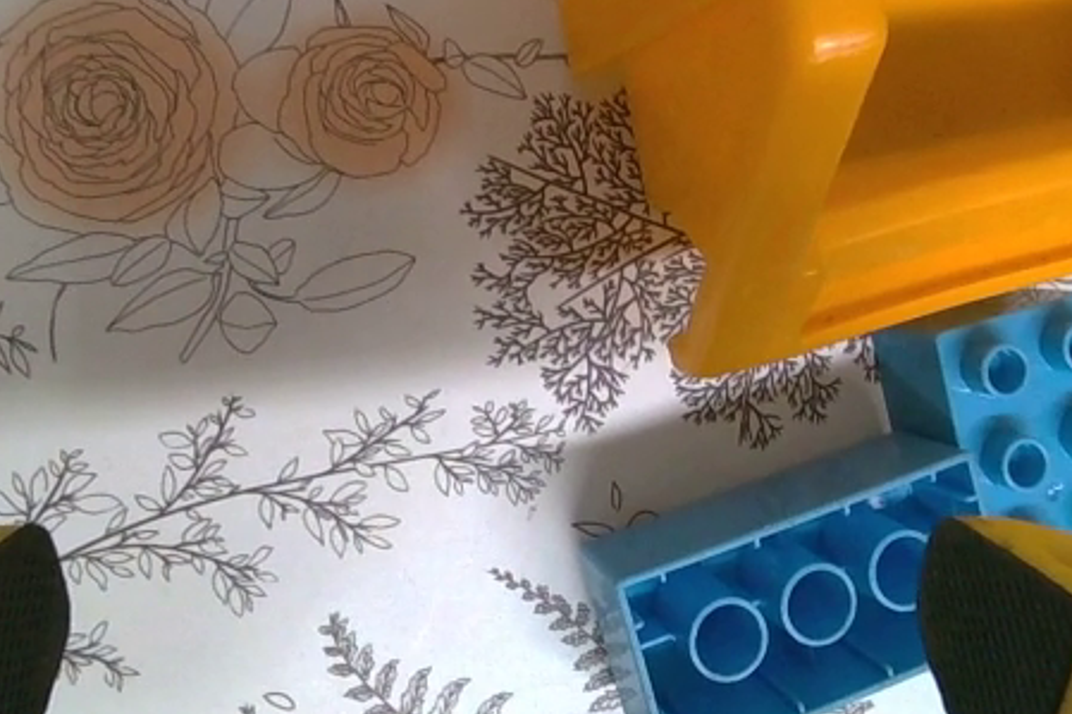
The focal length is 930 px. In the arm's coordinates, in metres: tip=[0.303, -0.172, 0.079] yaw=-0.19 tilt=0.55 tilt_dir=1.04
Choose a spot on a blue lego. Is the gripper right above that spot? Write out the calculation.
Blue lego: at (789, 619)
Spot straight below the gripper: (407, 455)
Error right in the picture ≈ 0.057 m
Error up in the picture ≈ -0.024 m
Picture right, in the arm's axes = (cos(yaw), sin(yaw)) = (cos(-0.19), sin(-0.19)) = (0.982, -0.189)
Picture up, in the arm's axes = (-sin(yaw), cos(yaw)) = (0.189, 0.982)
Move = error right × picture right + error up × picture up = 0.057 × (0.982, -0.189) + (-0.024) × (0.189, 0.982) = (0.051, -0.034) m
Goal = tip + move = (0.303, -0.172) + (0.051, -0.034) = (0.354, -0.206) m
Length of the move = √(0.051² + (-0.034)²) = 0.061 m
Lined up (within 0.02 m)? 0.061 ≥ 0.02, so no
